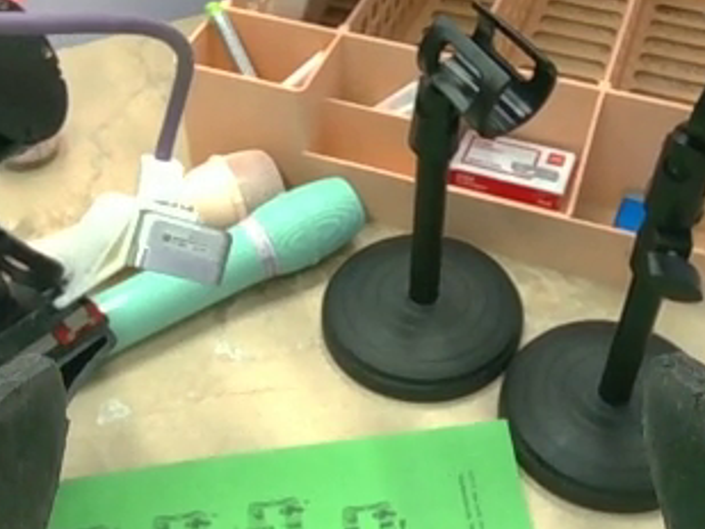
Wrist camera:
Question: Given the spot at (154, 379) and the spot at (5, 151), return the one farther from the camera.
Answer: The spot at (154, 379)

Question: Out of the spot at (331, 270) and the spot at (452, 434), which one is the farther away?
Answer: The spot at (331, 270)

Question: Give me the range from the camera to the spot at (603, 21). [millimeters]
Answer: 759 mm

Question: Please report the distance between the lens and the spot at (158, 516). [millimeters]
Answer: 476 mm

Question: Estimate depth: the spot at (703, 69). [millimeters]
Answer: 716 mm

